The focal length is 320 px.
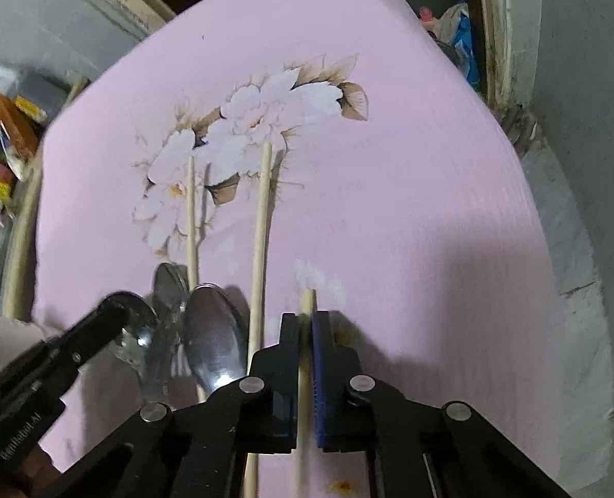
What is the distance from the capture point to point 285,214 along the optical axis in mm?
147

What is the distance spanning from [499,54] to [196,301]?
3.009 ft

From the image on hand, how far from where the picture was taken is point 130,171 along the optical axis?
0.784 ft

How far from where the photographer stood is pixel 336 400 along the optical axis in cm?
7.7

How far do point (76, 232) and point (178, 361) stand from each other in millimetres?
220

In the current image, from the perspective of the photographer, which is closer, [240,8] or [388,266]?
[388,266]

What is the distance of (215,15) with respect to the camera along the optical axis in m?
0.242

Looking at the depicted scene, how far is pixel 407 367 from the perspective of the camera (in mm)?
105

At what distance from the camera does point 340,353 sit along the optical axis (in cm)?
9.7

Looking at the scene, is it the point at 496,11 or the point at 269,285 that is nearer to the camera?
the point at 269,285

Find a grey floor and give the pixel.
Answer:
[605, 153]

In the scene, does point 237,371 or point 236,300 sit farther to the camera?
point 236,300

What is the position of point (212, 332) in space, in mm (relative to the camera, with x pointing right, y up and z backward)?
(-39, -35, -124)

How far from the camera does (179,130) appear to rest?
0.727 ft

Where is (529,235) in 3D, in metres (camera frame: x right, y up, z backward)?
(0.087, 0.005, -0.100)

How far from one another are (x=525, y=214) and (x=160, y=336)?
0.178m

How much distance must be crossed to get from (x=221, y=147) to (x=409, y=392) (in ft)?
0.565

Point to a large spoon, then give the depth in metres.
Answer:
(215, 332), 0.124 metres

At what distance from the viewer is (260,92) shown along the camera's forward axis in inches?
7.46
